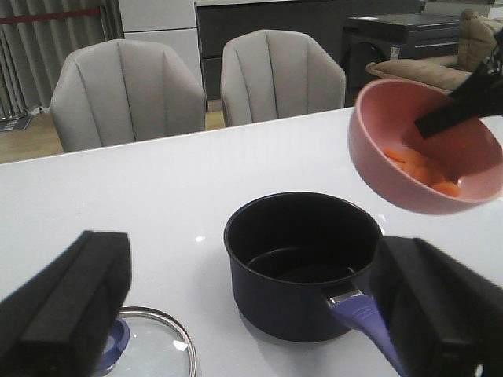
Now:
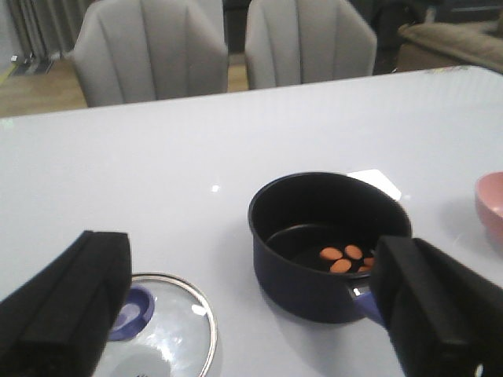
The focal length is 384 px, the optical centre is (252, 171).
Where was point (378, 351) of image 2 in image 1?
[361, 367]
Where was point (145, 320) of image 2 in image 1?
[120, 350]
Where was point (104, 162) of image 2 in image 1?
[80, 201]
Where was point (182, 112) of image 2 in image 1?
[160, 150]
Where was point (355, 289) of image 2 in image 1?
[331, 298]
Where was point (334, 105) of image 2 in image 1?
[308, 136]
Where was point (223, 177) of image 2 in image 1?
[201, 209]
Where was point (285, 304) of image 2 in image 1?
[265, 326]
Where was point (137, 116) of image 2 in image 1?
[115, 156]
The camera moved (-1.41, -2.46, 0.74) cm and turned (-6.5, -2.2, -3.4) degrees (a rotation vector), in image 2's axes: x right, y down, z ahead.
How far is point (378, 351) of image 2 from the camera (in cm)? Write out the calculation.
In image 1: (361, 367)
Lens distortion: small
With the camera's turn undone = (361, 367) rotated by (6.5, 2.2, 3.4) degrees = (361, 323)
Parallax in y = 323 - 351 = -28 px
Pixels from centre = 323 - 171 = 152 px
Depth = (focal length · move down - pixels from centre · move ahead) / parallax = (384 · (-2.46) - 152 · 0.74) / (-28) = (-944.64 - 112.48) / (-28) = -1057.12 / (-28) = 37.8 cm
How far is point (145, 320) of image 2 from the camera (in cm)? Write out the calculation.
In image 1: (120, 350)
Lens distortion: small
With the camera's turn undone = (120, 350) rotated by (6.5, 2.2, 3.4) degrees = (133, 290)
Parallax in y = 290 - 320 = -30 px
Pixels from centre = 290 - 171 = 119 px
Depth = (focal length · move down - pixels from centre · move ahead) / parallax = (384 · (-2.46) - 119 · 0.74) / (-30) = (-944.64 - 88.06) / (-30) = -1032.7 / (-30) = 34.4 cm
